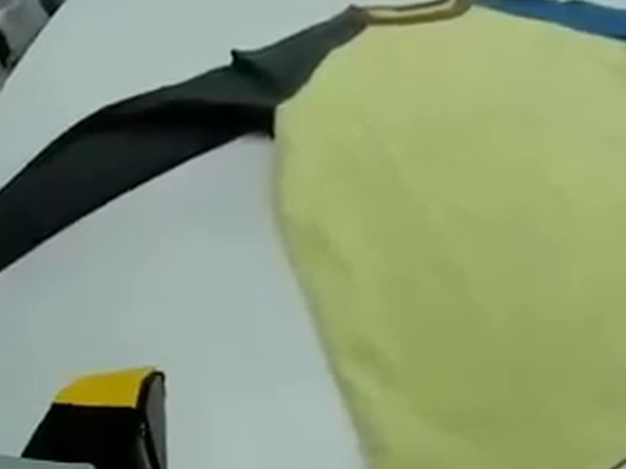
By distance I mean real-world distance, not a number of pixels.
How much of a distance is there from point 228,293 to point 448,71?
23.4 cm

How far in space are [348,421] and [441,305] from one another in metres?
0.067

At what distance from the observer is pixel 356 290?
21.0 centimetres

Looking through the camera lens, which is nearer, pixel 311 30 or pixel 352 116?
pixel 352 116

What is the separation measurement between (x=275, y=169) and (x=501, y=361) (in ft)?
0.565

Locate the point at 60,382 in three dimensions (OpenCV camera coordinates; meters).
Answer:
(-0.135, 0.079, 0.200)

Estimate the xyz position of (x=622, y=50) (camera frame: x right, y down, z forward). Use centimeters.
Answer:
(27.5, -16.4, 31.2)

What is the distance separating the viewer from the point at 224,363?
0.197 meters

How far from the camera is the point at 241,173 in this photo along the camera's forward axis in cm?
28.1

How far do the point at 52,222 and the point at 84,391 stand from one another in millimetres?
222

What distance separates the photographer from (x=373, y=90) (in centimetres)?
31.3

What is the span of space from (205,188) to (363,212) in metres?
0.102

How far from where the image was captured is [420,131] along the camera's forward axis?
0.277 m

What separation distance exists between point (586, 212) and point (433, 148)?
100mm

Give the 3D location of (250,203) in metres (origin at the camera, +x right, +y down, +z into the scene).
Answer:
(-0.037, -0.017, 0.261)

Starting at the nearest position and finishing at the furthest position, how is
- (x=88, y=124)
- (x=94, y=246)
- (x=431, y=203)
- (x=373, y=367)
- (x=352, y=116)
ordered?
(x=373, y=367)
(x=431, y=203)
(x=94, y=246)
(x=352, y=116)
(x=88, y=124)

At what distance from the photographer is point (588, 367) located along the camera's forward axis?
159mm

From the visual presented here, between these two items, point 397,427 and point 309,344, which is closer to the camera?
point 397,427

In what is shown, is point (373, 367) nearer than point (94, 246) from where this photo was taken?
Yes

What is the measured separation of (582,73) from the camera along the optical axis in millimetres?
300

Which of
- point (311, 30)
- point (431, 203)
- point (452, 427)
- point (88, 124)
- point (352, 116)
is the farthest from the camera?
point (311, 30)

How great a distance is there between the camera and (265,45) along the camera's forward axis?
1.323 ft

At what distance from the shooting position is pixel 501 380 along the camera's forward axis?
0.166m
